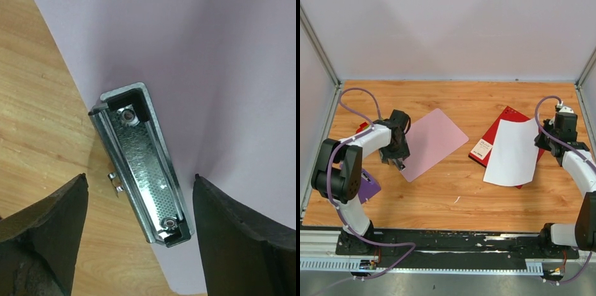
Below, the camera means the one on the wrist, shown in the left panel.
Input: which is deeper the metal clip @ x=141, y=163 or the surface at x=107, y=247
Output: the surface at x=107, y=247
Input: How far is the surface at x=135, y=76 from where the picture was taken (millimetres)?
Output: 127 millimetres
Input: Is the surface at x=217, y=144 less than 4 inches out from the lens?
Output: no
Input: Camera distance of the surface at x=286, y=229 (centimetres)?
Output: 8.3 centimetres
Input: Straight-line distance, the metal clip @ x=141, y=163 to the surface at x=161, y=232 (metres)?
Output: 0.048 metres
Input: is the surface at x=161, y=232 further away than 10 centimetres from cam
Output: yes
